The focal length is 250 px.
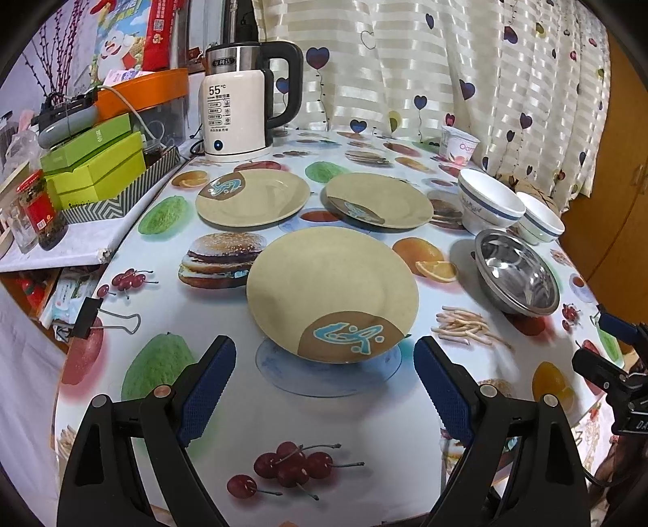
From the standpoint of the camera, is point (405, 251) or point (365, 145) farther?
point (365, 145)

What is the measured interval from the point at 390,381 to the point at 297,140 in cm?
54.1

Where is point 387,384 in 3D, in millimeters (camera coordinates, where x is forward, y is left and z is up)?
(164, -48, -82)

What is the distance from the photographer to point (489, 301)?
225 millimetres

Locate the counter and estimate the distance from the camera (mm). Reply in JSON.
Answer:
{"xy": [308, 414], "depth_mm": 147}

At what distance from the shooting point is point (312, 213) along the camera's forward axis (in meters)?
0.30

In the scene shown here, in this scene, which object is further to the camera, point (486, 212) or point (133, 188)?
point (133, 188)

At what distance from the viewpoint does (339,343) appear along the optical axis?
0.583 ft

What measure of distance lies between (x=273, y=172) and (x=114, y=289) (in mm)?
269

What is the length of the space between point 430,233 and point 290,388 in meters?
0.25

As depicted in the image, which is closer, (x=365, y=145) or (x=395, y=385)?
(x=395, y=385)

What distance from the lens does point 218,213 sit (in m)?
0.27

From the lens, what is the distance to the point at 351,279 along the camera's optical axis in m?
0.23

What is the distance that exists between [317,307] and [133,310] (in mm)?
177

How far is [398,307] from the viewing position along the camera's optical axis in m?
0.20

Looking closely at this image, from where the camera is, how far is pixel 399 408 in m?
0.15

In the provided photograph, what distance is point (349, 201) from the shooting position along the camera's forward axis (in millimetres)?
312

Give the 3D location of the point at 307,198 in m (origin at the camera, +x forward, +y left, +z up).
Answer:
(0.298, 0.018, 0.091)
